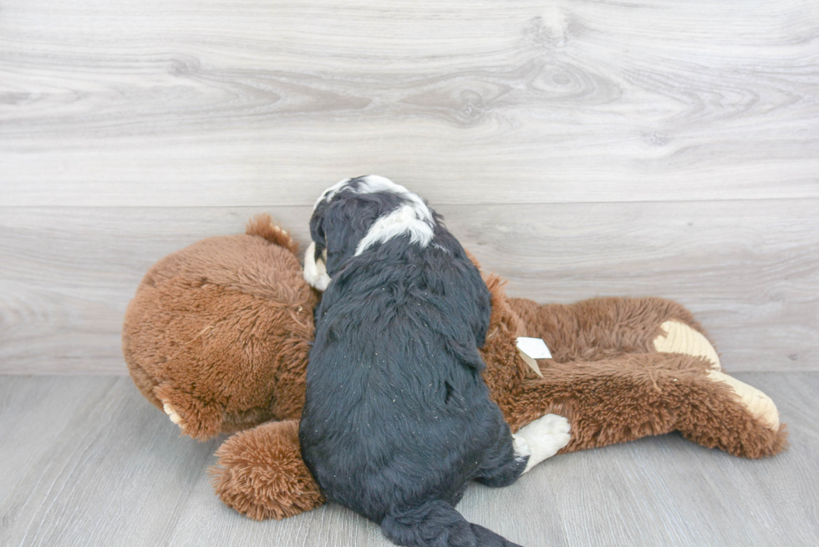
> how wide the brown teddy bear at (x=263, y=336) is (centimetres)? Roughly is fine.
It measures about 30 cm.
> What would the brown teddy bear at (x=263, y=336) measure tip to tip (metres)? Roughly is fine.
It's about 0.71 m long.
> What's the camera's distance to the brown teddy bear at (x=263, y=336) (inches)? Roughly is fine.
About 35 in.
